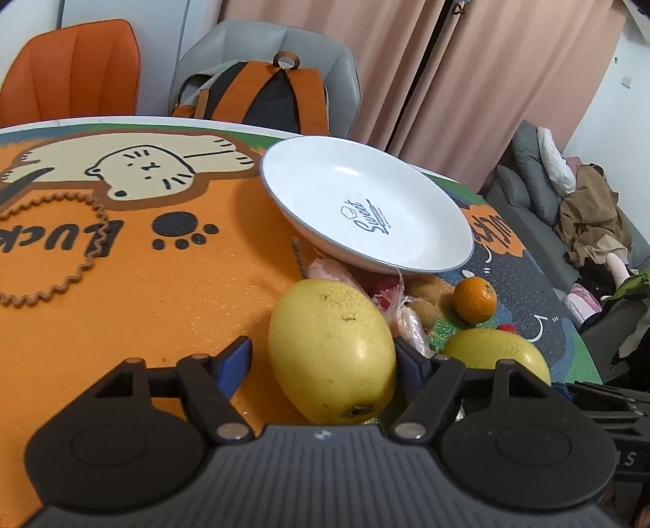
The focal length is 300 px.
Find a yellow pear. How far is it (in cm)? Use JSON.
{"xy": [331, 349], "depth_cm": 11.4}
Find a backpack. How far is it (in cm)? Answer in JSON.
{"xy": [264, 94], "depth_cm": 56.0}
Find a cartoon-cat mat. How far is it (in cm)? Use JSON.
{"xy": [122, 264], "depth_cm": 17.2}
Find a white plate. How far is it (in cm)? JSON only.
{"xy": [366, 203], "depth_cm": 30.0}
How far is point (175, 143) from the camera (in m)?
0.30
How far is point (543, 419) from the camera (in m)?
0.05
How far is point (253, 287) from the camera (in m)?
0.19
